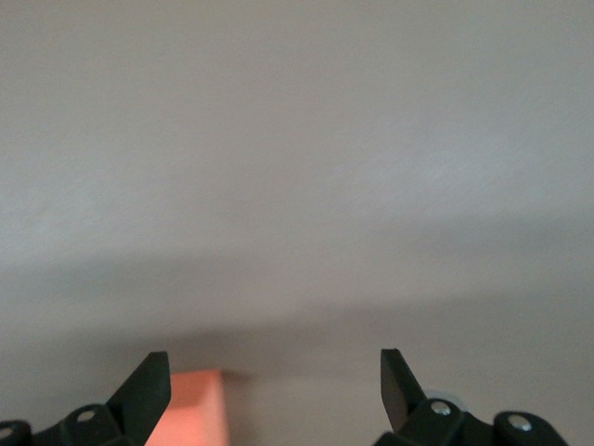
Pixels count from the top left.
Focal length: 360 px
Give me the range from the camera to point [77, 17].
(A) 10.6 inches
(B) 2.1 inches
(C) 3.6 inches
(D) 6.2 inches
(A)
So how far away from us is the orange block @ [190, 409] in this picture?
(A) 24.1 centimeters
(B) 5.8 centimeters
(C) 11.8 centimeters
(A)
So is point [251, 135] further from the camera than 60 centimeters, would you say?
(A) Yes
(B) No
(B)
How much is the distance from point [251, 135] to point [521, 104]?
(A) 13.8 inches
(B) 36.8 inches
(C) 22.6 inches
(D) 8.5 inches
(D)
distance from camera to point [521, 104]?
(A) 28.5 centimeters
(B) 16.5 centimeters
(A)
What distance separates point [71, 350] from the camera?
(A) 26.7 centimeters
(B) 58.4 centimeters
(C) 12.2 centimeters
(A)
